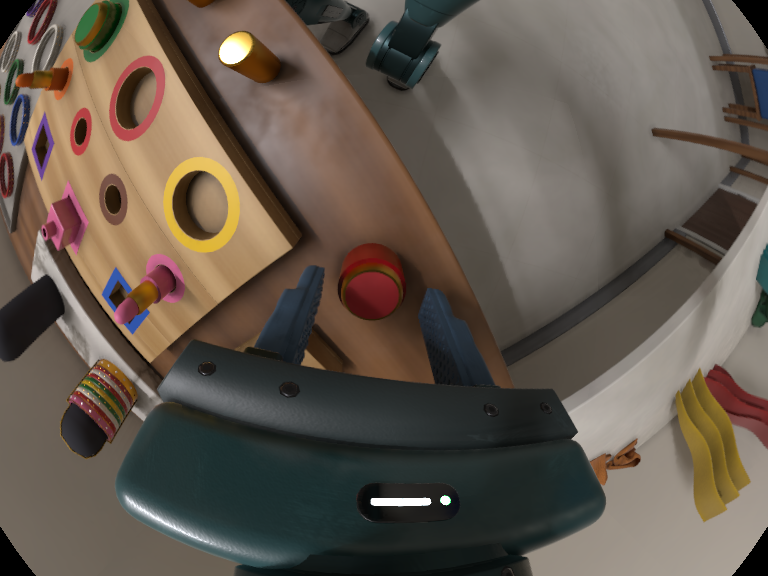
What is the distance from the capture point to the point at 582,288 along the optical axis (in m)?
1.12

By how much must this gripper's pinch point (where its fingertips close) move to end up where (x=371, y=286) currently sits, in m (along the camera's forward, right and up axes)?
(-0.005, -0.001, 0.004)

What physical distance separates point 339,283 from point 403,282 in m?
0.04

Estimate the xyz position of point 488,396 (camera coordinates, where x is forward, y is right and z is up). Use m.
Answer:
(0.067, 0.029, -0.030)

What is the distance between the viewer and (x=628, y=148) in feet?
2.58

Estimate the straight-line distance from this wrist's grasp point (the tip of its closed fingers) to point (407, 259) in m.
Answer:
0.04

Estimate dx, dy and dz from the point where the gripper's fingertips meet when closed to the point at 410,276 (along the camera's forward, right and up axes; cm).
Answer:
(3.3, 2.4, 1.1)

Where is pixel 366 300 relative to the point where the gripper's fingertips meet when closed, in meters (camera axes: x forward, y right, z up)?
(-0.001, -0.004, -0.004)

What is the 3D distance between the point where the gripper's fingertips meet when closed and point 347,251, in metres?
0.04

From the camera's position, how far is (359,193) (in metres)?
0.16

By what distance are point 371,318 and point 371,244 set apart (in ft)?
0.15

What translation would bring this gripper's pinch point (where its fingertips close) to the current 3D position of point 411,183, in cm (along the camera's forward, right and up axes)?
(0.4, 2.2, 6.6)

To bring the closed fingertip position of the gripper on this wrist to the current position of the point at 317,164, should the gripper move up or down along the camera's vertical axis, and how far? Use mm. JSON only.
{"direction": "up", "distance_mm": 76}

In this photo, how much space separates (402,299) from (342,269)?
1.56 inches

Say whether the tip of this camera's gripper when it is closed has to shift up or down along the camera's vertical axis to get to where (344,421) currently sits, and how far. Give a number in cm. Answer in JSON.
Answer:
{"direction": "down", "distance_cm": 2.5}

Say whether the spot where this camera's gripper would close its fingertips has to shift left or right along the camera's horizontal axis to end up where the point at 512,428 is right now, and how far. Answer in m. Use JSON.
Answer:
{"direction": "right", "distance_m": 0.038}

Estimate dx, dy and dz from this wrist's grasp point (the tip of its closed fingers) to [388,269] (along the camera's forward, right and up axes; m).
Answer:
(-0.005, 0.008, 0.013)

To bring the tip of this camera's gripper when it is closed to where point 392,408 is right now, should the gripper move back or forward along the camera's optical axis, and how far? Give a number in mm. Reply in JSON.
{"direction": "back", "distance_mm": 95}

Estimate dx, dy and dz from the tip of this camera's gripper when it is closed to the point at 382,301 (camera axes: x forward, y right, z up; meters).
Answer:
(0.000, 0.005, -0.005)

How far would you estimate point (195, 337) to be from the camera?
0.20m
